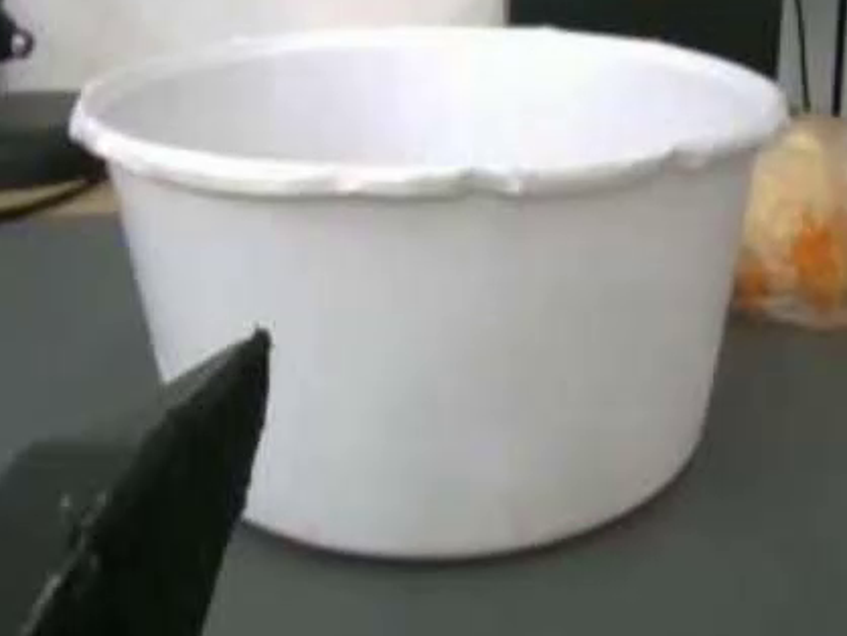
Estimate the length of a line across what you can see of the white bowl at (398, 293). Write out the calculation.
Physical size ≈ 17.5 cm
Edges: (143, 298), (729, 288)
Apparent size = √((729 − 143)² + (298 − 288)²) = 586 px
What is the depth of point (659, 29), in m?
0.70
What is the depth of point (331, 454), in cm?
26.9
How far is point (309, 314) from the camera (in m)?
0.25
